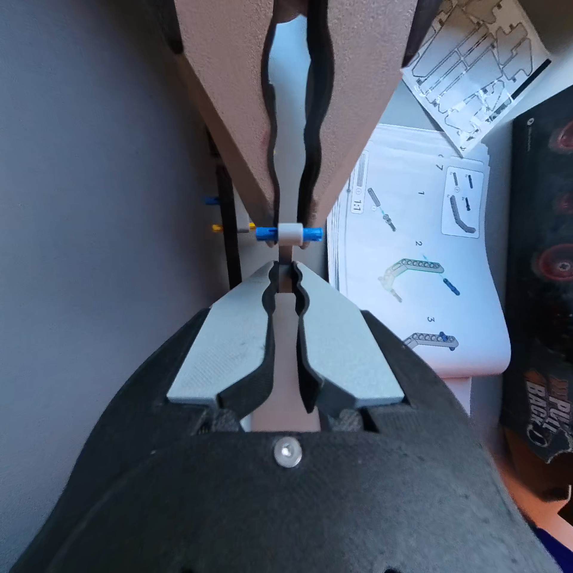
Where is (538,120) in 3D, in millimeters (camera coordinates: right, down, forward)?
(189, -124, 180)

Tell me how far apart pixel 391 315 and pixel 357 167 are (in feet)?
0.365

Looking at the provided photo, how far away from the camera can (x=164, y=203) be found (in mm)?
160

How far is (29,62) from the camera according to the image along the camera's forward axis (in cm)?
14.3

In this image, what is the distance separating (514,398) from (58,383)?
0.345m

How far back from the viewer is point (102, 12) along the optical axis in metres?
0.147

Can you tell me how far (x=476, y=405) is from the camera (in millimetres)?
210

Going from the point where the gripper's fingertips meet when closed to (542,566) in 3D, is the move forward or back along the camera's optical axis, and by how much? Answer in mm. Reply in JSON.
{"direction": "back", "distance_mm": 113}

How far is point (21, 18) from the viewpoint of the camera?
0.461 ft

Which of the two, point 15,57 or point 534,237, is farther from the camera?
point 534,237

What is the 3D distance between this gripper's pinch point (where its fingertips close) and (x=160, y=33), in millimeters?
167

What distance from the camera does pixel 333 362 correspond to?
0.242ft

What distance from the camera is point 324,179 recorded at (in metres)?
0.082

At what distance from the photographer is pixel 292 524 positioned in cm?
4.1

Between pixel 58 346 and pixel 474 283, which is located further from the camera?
pixel 474 283

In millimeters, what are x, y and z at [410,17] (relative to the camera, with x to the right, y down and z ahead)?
(32, -70, 63)

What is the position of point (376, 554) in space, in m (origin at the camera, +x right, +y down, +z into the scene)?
(0.014, 0.042, 0.038)

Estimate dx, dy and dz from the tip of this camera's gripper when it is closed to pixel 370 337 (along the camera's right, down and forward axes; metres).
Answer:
(0.030, 0.032, -0.070)

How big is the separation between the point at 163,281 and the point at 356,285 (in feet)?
0.438

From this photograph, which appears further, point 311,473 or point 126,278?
point 126,278

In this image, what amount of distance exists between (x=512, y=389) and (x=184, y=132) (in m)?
0.324

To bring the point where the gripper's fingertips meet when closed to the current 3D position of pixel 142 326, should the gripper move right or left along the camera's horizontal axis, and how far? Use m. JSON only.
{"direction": "left", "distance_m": 0.097}

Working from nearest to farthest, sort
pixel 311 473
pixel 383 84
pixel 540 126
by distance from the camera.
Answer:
pixel 311 473
pixel 383 84
pixel 540 126

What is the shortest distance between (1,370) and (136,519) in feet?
0.619

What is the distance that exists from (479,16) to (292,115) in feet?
0.559

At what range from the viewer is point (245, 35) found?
61mm

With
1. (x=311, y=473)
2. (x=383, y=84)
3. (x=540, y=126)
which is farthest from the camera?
(x=540, y=126)
